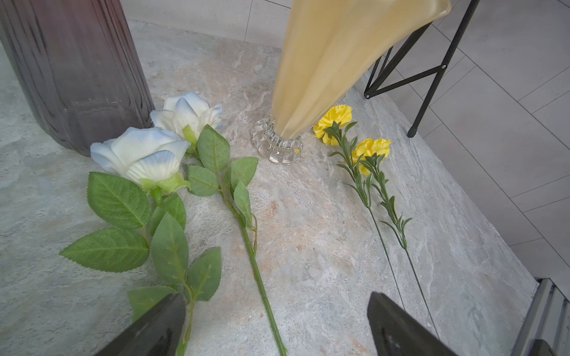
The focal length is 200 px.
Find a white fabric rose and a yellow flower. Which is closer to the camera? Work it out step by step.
White fabric rose: pixel (143, 156), depth ≈ 18.0 cm
Yellow flower: pixel (339, 114), depth ≈ 35.3 cm
Comparison: 18.0 < 35.3
Closer to the camera: white fabric rose
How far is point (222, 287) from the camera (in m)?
0.200
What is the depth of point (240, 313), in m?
0.194
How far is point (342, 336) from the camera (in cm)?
22.0
